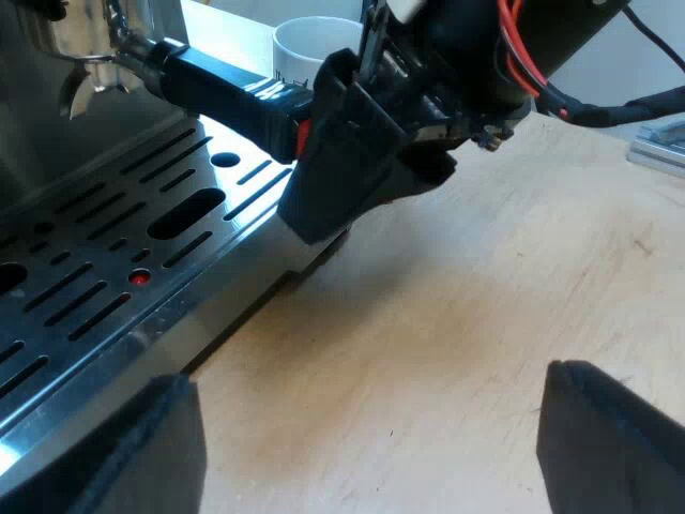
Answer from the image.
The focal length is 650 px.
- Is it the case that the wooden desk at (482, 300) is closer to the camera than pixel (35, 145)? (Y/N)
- N
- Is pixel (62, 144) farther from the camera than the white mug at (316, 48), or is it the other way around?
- The white mug at (316, 48) is further away.
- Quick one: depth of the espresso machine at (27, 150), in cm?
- I'd say 35.2cm.
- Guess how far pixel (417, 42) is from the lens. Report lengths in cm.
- Approximately 22.7cm.
